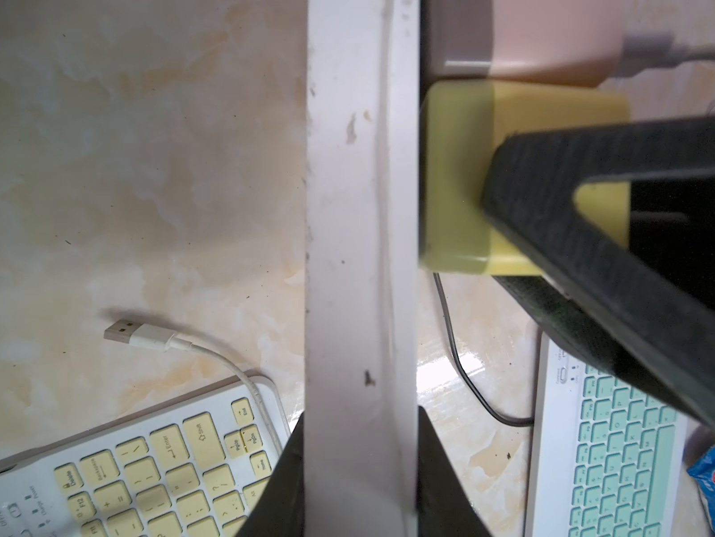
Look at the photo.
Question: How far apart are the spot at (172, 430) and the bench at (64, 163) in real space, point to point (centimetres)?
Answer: My estimate is 13.9 cm.

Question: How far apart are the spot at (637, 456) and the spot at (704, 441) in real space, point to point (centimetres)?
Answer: My estimate is 8.8 cm.

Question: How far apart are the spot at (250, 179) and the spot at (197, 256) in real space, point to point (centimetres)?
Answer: My estimate is 4.8 cm.

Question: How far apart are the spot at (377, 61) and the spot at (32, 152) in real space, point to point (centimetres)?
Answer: My estimate is 17.4 cm.

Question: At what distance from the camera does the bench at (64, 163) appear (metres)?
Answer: About 0.141 m from the camera.

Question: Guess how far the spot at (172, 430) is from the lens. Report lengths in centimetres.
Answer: About 16.9 cm.

